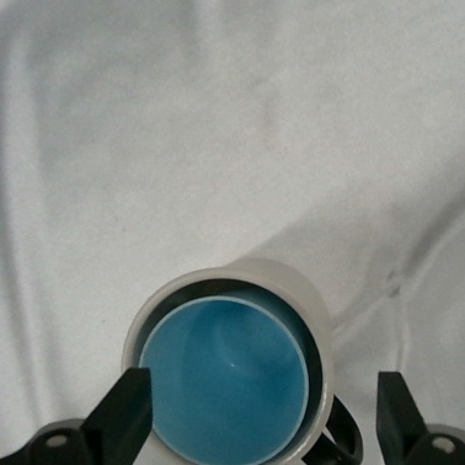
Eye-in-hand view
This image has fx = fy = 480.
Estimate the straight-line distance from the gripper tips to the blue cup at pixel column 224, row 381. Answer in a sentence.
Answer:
Distance from the claw tips to the blue cup at pixel column 224, row 381 is estimated at 7.6 cm.
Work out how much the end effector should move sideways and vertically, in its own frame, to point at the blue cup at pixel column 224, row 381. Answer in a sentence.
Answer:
It's 2.4 cm left and 2.3 cm down in the gripper's frame.
